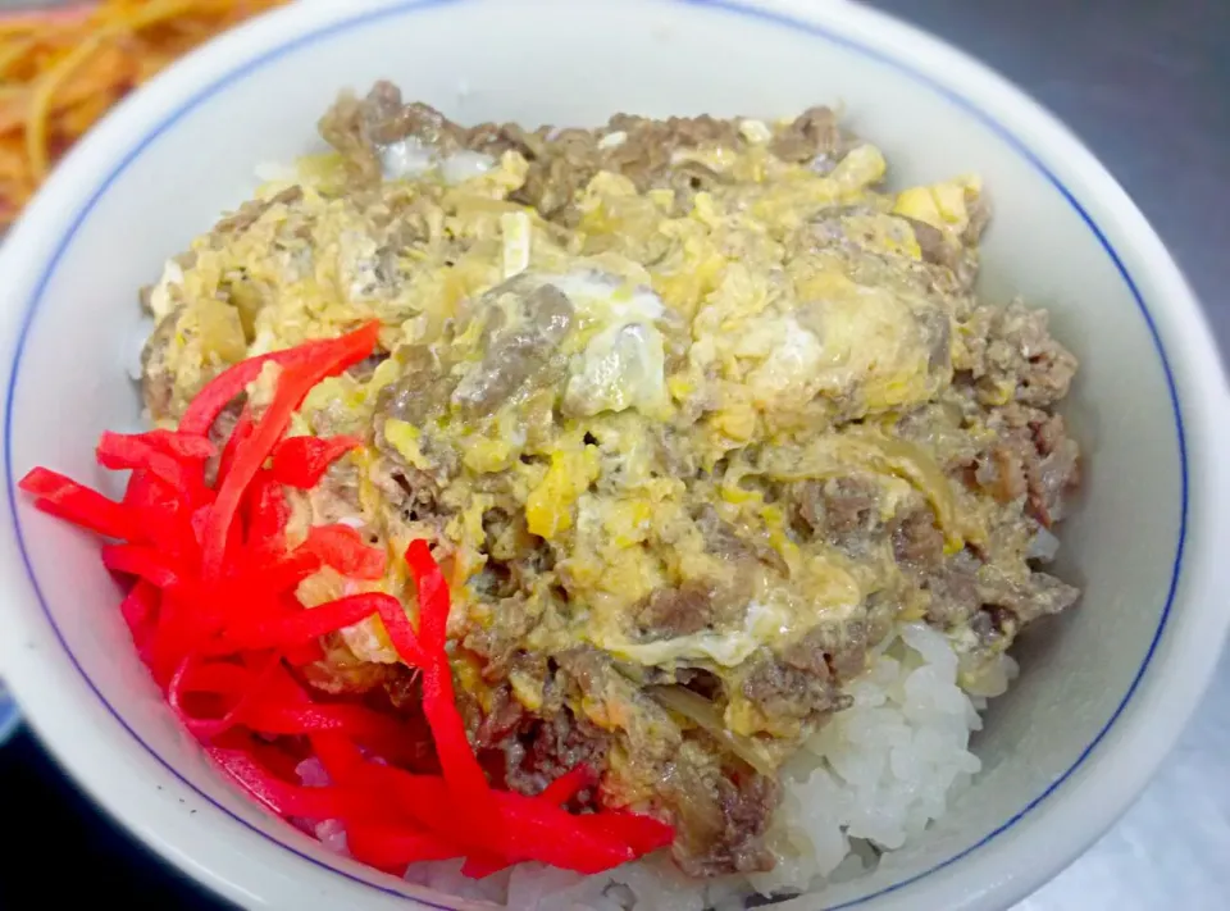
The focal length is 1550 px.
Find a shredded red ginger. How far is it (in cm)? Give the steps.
Position in the image: (267, 631)
Edge pixels: (128, 436), (579, 871)
Size in the image = √((579 − 128)² + (871 − 436)²) = 627 px
Actual size ≈ 7.9 cm
Depth = focal length × actual size / size in the image = 1550 × 7.9 / 627 = 19.5 cm
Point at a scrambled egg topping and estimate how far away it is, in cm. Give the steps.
Position in the image: (601, 393)
Edge pixels: (159, 329), (973, 432)
Size in the image = √((973 − 159)² + (432 − 329)²) = 820 px
Actual size ≈ 10.7 cm
Depth = focal length × actual size / size in the image = 1550 × 10.7 / 820 = 20.2 cm
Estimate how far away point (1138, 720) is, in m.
0.18
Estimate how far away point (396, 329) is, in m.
0.21
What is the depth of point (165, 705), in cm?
19.2
